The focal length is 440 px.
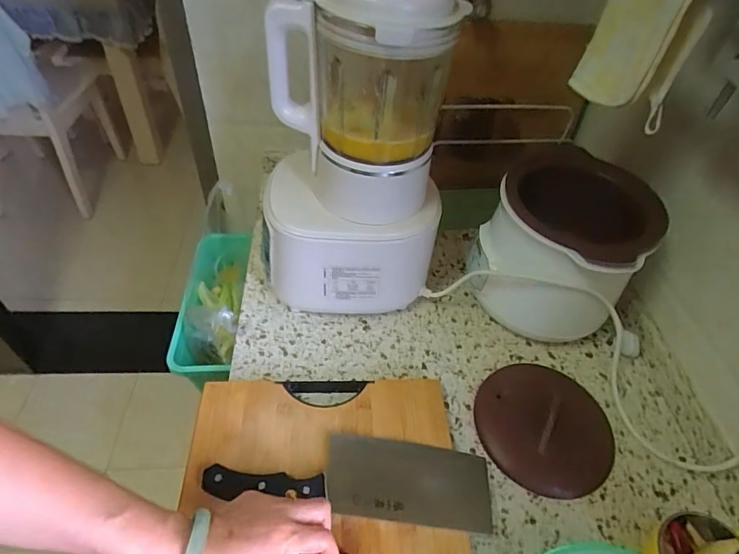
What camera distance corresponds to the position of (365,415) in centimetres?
52.7

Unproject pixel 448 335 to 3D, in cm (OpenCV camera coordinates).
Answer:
(11.6, 8.6, 64.8)

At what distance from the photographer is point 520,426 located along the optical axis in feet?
1.76

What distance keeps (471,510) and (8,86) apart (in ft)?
5.80

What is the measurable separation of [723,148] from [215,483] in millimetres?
676

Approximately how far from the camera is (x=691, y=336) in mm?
586

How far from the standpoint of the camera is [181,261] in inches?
91.10

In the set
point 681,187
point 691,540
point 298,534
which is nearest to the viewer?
point 298,534

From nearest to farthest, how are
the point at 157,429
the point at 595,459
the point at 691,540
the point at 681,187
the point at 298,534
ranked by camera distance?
the point at 298,534 < the point at 691,540 < the point at 595,459 < the point at 681,187 < the point at 157,429

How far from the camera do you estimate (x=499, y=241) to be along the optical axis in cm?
59.9

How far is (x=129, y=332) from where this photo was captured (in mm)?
1543

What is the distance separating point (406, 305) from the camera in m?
0.65

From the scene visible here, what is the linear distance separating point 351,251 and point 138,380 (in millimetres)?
1156

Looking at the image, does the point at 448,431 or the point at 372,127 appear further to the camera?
the point at 448,431

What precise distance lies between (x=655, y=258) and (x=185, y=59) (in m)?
0.81

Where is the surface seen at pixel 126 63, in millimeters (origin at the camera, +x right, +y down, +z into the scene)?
(-946, -829, 1723)

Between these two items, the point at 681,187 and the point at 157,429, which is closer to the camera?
the point at 681,187

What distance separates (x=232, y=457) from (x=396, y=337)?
0.27 meters

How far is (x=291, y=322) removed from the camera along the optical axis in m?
0.64

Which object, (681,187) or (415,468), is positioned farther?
(681,187)

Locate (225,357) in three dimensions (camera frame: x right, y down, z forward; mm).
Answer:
(-212, 118, 650)

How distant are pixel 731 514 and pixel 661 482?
7.2cm

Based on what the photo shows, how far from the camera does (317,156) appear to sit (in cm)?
53.7
